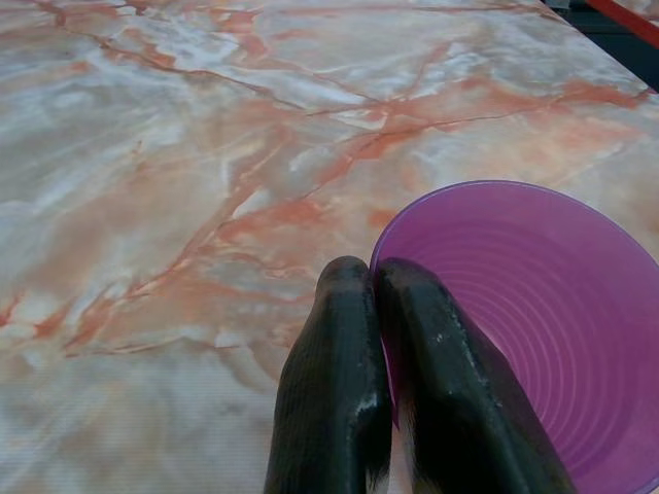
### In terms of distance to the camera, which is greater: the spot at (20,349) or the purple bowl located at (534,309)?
spot at (20,349)

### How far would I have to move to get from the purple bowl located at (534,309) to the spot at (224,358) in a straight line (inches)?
4.6

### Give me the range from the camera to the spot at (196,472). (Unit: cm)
13.7

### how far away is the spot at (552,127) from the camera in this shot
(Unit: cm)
30.0

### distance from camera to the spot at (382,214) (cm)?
22.9

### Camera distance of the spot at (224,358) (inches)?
6.6

